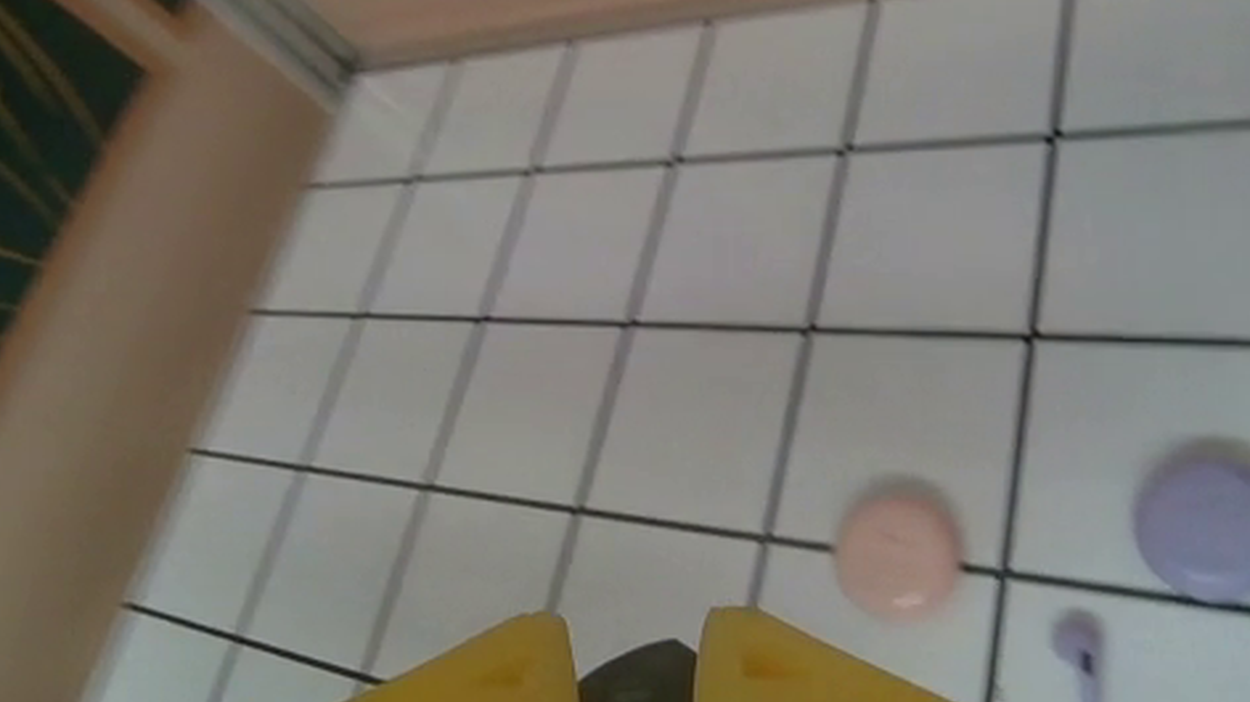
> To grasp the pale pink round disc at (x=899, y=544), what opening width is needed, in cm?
Approx. 4.6 centimeters
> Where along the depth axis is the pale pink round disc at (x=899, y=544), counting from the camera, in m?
Approx. 0.406 meters
